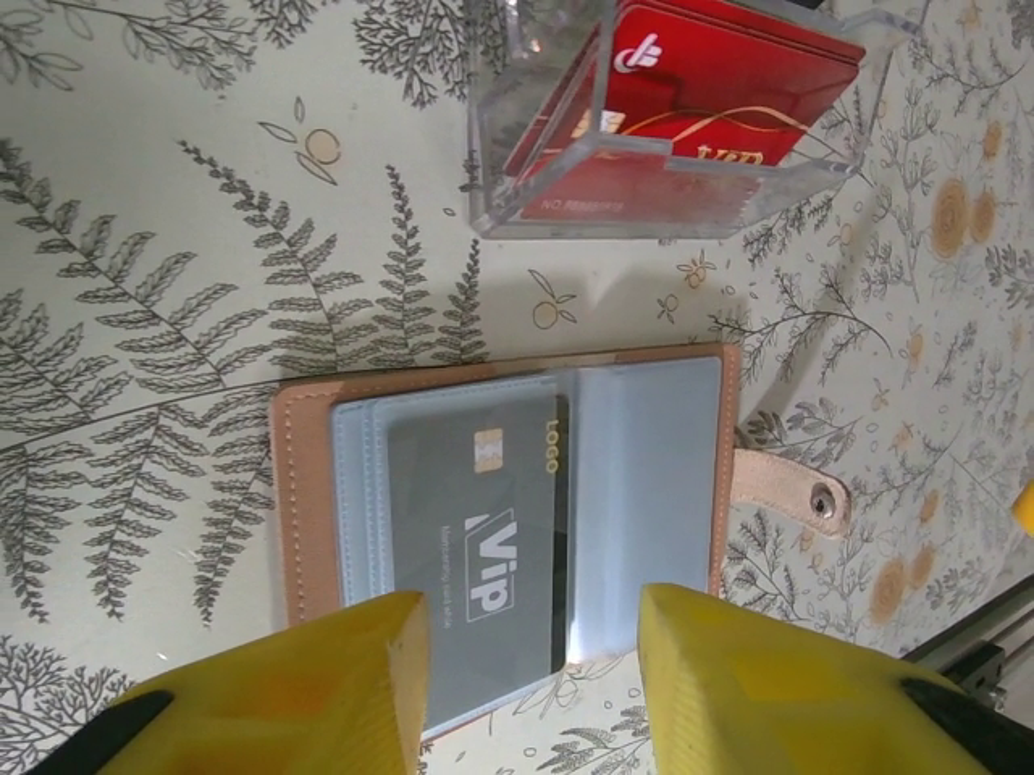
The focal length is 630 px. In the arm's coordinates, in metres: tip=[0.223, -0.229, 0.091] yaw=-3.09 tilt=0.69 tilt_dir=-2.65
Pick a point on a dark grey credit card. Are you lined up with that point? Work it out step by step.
Dark grey credit card: pixel (479, 475)
Spot straight below the gripper: (358, 496)
Error right in the picture: about 0.031 m
Error up in the picture: about -0.001 m
Picture right, in the arm's axes = (cos(yaw), sin(yaw)) = (cos(-3.09), sin(-3.09)) = (-0.999, -0.052)
Picture up, in the arm's axes = (-sin(yaw), cos(yaw)) = (0.052, -0.999)
Move = error right * picture right + error up * picture up = 0.031 * (-0.999, -0.052) + (-0.001) * (0.052, -0.999) = (-0.031, -0.001) m
New position = tip + move = (0.223, -0.229) + (-0.031, -0.001) = (0.192, -0.230) m
Distance to move = sqrt((-0.031)^2 + (-0.001)^2) = 0.031 m
Lined up (within 0.02 m)? 0.031 >= 0.02, so no
